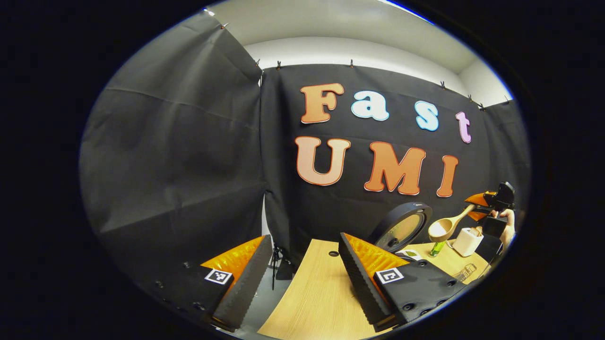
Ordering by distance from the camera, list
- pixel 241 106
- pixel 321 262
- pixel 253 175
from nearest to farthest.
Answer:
pixel 321 262 → pixel 241 106 → pixel 253 175

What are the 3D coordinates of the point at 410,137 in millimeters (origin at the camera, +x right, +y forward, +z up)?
(640, 710, 233)

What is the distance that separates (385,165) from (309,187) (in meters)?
0.485

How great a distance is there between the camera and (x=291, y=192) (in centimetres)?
103.7

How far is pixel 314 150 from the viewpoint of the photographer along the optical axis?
0.891 m

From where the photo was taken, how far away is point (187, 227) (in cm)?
37.7

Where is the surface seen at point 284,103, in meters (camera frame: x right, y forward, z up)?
(-0.121, 0.928, 0.526)

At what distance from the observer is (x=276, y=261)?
108.3 cm

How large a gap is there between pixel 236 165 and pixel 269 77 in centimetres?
79.9

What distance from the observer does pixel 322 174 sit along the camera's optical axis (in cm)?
89.5

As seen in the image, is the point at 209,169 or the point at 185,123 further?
the point at 209,169

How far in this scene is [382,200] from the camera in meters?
0.785

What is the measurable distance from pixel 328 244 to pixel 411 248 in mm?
554

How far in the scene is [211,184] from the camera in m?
0.536

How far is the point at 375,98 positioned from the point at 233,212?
109.2 cm

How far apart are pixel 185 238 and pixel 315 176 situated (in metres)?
0.772

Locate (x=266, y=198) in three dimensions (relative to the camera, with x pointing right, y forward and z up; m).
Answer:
(-0.249, 1.019, -0.210)

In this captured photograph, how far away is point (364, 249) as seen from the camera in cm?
10.7

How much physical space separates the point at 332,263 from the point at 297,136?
842 millimetres

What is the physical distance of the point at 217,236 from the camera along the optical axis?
1.732ft

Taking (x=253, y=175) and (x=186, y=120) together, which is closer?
(x=186, y=120)

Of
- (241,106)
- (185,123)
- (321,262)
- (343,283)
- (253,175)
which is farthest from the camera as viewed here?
(253,175)

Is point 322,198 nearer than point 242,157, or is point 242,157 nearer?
point 242,157
